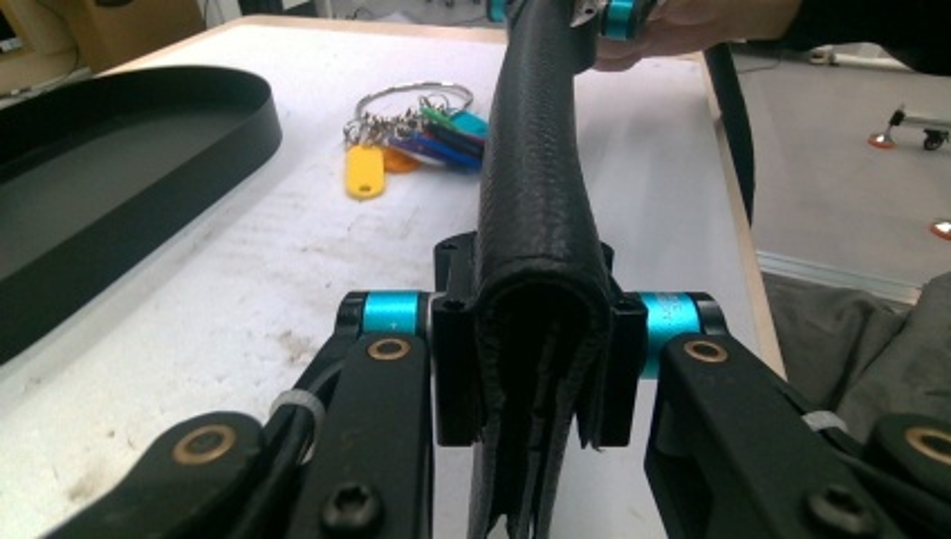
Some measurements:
width of the yellow tag at (x=364, y=156) in scene: 21 mm.
the yellow tag at (x=364, y=156)–the tray at (x=131, y=147) distance: 165 mm.
